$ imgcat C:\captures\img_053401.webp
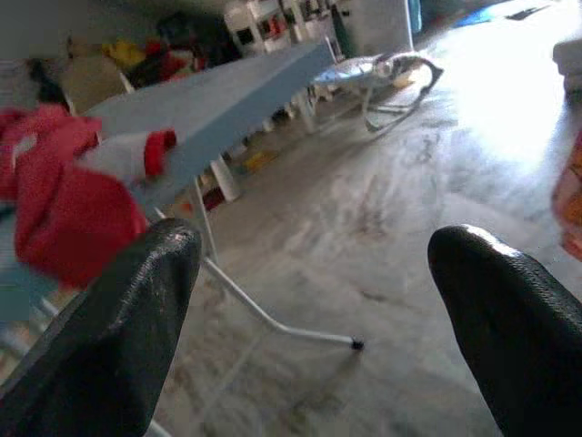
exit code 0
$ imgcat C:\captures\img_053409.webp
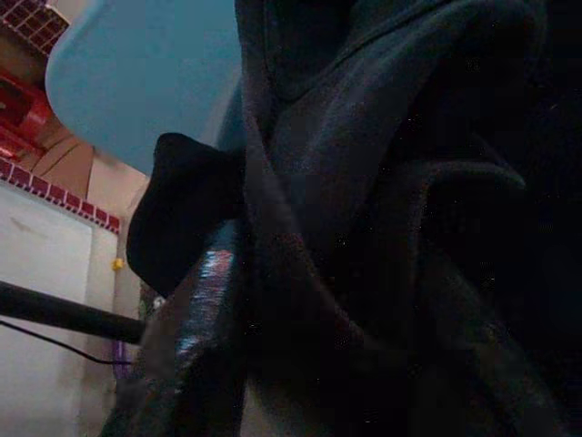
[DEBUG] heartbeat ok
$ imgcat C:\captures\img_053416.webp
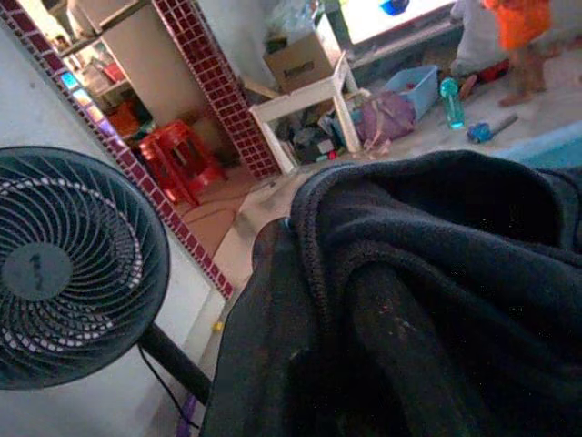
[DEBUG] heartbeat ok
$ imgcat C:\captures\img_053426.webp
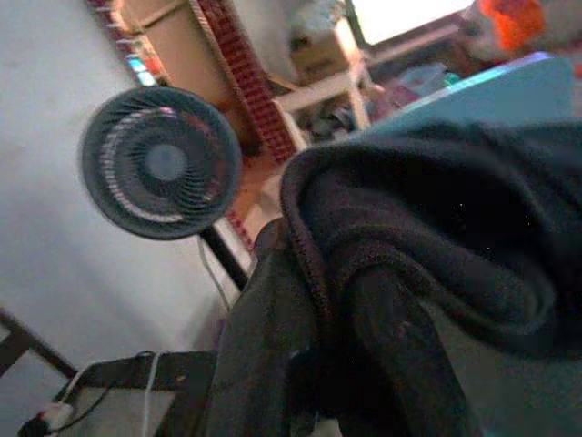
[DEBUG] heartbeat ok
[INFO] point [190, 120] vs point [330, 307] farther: Point [190, 120]
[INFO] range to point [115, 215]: 63 centimeters
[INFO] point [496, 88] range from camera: 51 centimeters
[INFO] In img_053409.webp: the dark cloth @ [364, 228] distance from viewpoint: 7 centimeters
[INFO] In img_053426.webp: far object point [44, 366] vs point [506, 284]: Point [44, 366]
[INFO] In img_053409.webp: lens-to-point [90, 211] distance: 111 centimeters
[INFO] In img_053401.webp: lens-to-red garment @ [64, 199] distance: 33 centimeters
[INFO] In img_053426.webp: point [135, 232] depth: 63 centimeters
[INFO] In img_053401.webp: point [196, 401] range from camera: 104 centimeters
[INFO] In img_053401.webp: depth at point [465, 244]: 9 centimeters
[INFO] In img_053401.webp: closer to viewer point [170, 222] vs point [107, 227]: Point [170, 222]
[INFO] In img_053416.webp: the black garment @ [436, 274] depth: 7 centimeters
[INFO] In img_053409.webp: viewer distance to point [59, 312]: 50 centimeters
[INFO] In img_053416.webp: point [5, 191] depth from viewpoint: 39 centimeters
